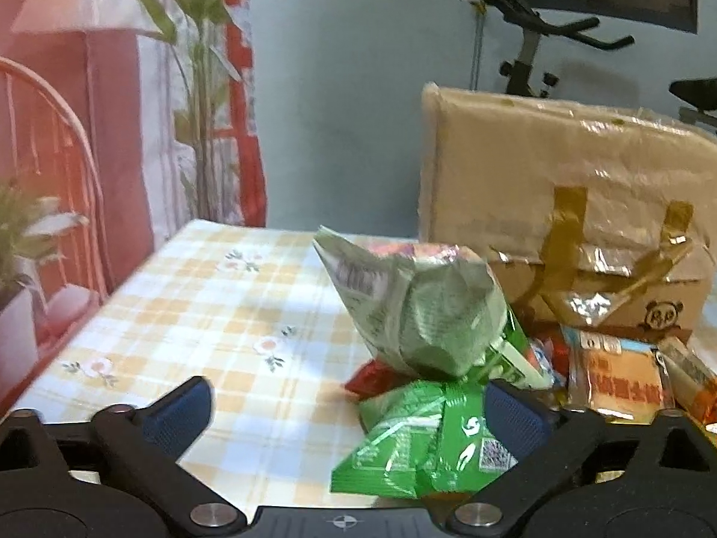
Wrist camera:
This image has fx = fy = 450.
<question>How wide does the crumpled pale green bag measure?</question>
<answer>0.112 meters</answer>
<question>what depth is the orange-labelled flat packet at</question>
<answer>0.274 meters</answer>
